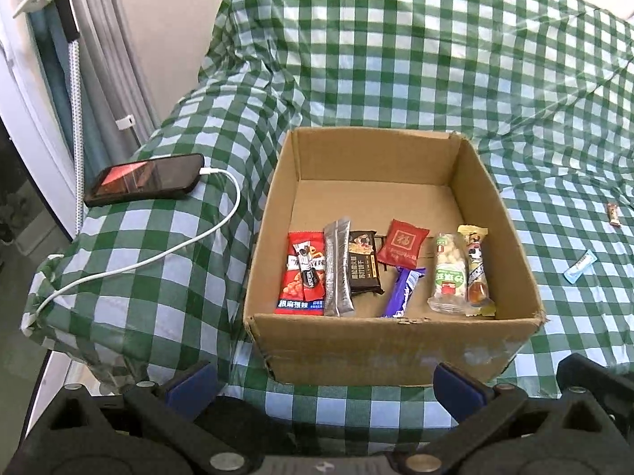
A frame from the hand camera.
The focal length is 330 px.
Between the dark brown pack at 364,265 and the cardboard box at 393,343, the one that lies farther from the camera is the dark brown pack.
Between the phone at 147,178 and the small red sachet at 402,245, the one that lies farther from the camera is the small red sachet.
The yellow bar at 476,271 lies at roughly 372 mm from the camera.
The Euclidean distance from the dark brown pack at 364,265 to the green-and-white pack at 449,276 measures 105 mm.
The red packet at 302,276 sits 403 mm from the camera.
